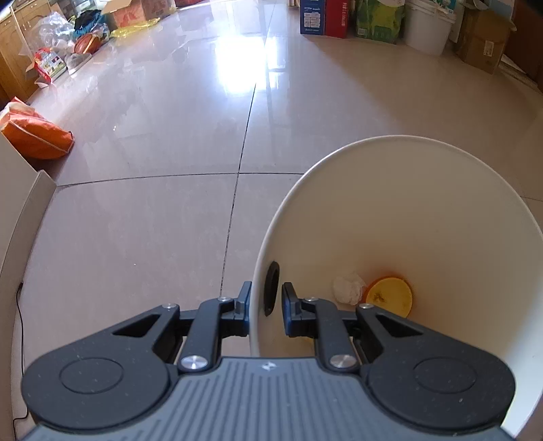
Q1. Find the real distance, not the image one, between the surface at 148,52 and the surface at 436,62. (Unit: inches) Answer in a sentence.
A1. The vector from the surface at 148,52 to the surface at 436,62 has a length of 54.0 inches.

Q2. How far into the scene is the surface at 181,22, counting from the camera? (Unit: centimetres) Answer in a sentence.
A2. The surface at 181,22 has a depth from the camera of 114.4 centimetres.

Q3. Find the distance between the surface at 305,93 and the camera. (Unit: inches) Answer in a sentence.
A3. In this image, the depth of the surface at 305,93 is roughly 24.5 inches.

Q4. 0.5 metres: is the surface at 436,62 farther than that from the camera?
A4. yes

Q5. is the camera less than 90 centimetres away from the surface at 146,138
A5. yes

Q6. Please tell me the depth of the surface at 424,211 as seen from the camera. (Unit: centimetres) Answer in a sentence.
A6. The range from the camera to the surface at 424,211 is 19.5 centimetres.

